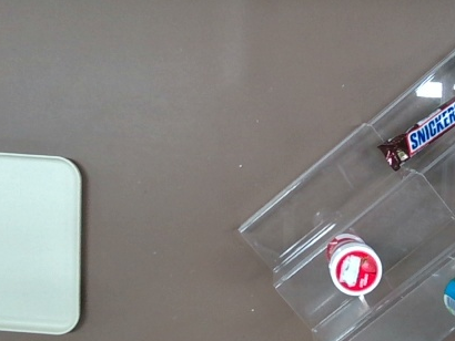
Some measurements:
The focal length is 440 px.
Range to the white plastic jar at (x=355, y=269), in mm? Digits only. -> 409
